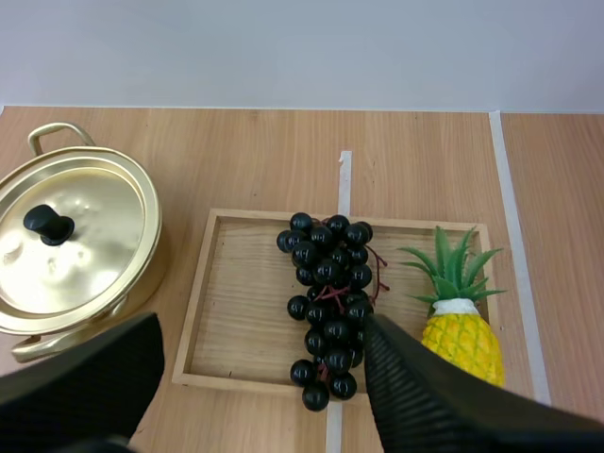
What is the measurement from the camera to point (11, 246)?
0.990ft

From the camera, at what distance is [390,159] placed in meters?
0.394

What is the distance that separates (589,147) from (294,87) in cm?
32.0

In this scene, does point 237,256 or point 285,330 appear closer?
point 285,330

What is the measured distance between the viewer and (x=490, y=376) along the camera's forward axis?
0.240 meters

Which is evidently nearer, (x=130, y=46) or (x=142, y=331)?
(x=142, y=331)

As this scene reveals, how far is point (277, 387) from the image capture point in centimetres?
28.7

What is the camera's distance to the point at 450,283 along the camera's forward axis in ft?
0.873

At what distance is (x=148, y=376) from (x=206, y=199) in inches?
11.81

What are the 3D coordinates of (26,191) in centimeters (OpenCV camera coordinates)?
(-25.2, -3.6, 32.9)

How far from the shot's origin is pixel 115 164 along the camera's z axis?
1.069 ft

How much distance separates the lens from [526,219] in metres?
0.353

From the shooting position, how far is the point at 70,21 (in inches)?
13.80

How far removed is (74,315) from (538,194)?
428mm

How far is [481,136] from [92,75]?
0.443 m

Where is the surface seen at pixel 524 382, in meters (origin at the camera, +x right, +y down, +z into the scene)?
(0.179, 0.125, 0.295)

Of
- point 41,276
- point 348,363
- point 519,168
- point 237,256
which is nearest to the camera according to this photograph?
point 348,363

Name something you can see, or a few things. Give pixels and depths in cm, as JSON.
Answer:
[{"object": "tray", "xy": [236, 311], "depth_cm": 32.9}, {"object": "pot", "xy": [75, 245], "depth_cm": 29.2}, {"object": "grapes", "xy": [330, 293], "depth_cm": 28.4}]
